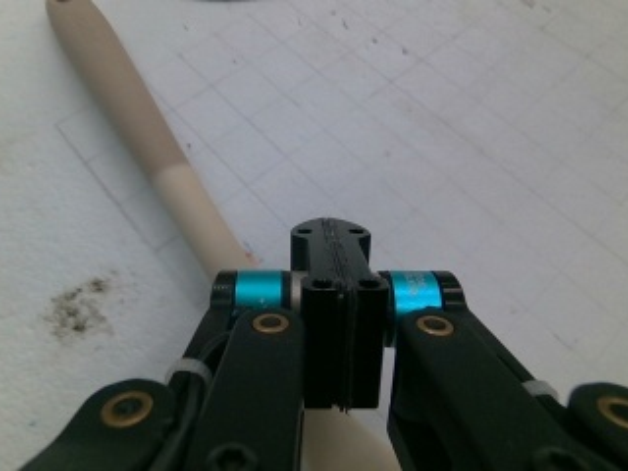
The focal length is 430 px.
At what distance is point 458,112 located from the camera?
17.7 cm

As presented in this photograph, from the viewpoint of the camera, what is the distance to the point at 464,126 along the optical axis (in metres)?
0.17

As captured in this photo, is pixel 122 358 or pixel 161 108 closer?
pixel 122 358

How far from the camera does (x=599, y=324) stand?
0.14 metres

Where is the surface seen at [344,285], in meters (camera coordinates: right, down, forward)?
(0.005, 0.009, 0.079)

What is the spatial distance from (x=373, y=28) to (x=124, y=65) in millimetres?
111

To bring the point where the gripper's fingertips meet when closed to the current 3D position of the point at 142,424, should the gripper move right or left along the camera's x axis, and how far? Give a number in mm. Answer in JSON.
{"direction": "left", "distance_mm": 23}

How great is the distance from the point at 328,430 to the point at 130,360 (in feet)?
0.21

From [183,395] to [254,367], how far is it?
0.01 meters

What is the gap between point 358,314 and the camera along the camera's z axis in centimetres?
7.7

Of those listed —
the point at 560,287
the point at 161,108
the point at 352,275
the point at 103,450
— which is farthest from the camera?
the point at 161,108

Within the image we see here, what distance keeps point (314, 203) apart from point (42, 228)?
0.10 metres

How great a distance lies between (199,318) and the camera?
0.431ft

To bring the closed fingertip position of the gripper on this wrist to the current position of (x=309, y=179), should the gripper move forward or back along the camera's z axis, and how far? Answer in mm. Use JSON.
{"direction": "forward", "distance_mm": 43}

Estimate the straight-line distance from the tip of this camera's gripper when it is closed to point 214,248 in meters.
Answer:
0.04

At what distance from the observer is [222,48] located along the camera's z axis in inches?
7.24

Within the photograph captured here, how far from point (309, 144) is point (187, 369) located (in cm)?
11.6

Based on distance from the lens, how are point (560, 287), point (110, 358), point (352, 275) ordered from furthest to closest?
point (560, 287) → point (110, 358) → point (352, 275)

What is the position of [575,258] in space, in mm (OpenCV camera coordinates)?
(90, 8, 152)

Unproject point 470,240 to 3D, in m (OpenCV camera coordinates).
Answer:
(0.054, 0.002, 0.151)

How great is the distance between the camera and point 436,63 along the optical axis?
0.19 m

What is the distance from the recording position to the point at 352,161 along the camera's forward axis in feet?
0.53

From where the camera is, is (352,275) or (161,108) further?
(161,108)

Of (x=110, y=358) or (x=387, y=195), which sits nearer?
(x=110, y=358)

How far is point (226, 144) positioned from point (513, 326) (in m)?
0.12

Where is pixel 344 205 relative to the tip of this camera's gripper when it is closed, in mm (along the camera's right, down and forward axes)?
(9, -18, 40)

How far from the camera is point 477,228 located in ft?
0.51
